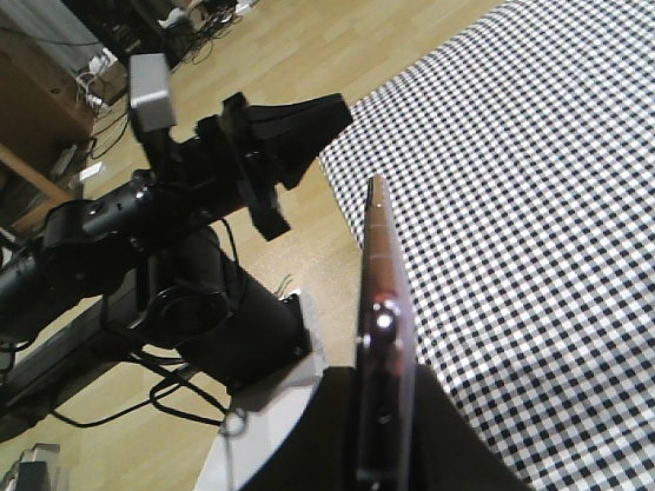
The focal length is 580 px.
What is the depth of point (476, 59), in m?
1.20
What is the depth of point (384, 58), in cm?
236.5
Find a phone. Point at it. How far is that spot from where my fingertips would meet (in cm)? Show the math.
Where the fingertips would meet: pixel (377, 409), depth ≈ 12.0 cm
Phone: pixel (385, 350), depth ≈ 9.8 cm
Forward = object depth - fingertip depth = 9.8 - 12.0 = -2.2 cm
Right of the fingertips ≈ 0.1 cm
Down from the fingertips ≈ -1.5 cm
Total distance = sqrt(forward^2 + right^2 + down^2) = sqrt((-2.2)^2 + 0.1^2 + (-1.5)^2) = 2.7 cm
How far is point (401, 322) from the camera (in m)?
0.10
